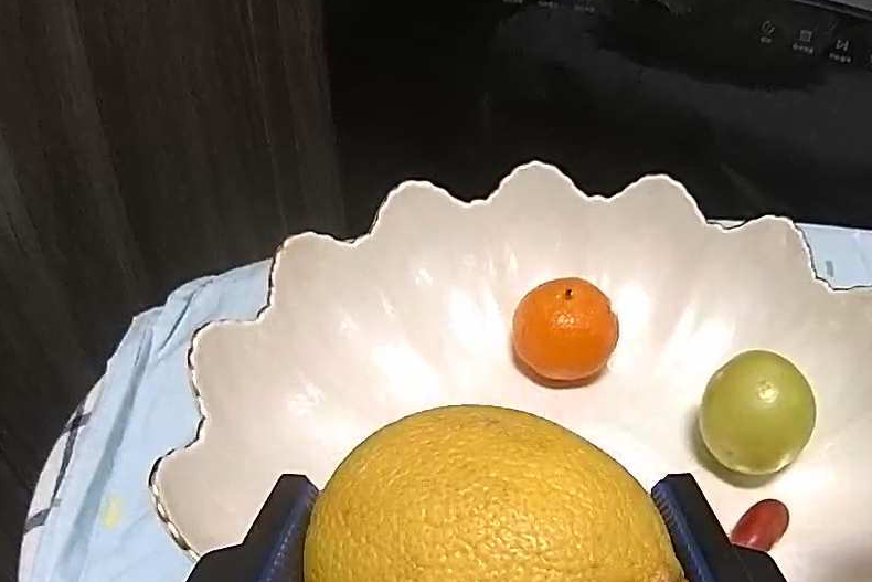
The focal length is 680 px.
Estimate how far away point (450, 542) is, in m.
0.085
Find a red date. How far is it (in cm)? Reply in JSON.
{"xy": [765, 520], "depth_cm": 22.7}
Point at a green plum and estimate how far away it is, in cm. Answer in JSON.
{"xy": [758, 406], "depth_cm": 23.8}
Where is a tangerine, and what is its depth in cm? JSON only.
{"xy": [562, 326], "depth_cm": 28.2}
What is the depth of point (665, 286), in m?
0.313
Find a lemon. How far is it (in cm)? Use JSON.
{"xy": [489, 571], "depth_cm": 8.3}
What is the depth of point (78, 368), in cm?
42.8
